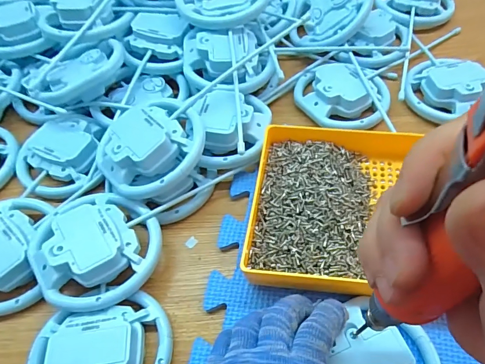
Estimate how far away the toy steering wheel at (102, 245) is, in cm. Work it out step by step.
Edge pixels: (27, 252), (161, 252)
True span ≈ 11.3 cm
Span in the image = 161 − 27 = 134 px
Focal length ≈ 370 px
Depth = focal length × true span ÷ span in the image = 370 × 11.3 ÷ 134 = 31.2 cm
